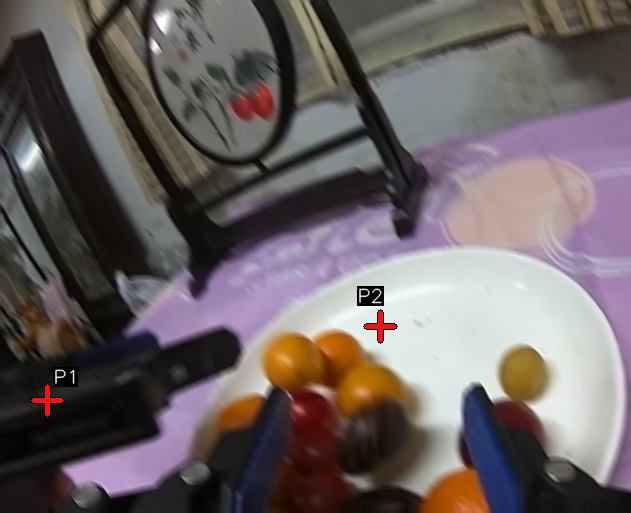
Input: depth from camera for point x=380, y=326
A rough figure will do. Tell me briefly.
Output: From the lens, point x=380, y=326 is about 0.28 m away.
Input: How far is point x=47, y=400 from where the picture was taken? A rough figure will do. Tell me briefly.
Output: The camera is separated from point x=47, y=400 by 0.09 m.
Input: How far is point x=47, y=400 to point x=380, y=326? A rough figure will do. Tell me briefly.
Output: distance from point x=47, y=400 to point x=380, y=326 is roughly 0.23 m
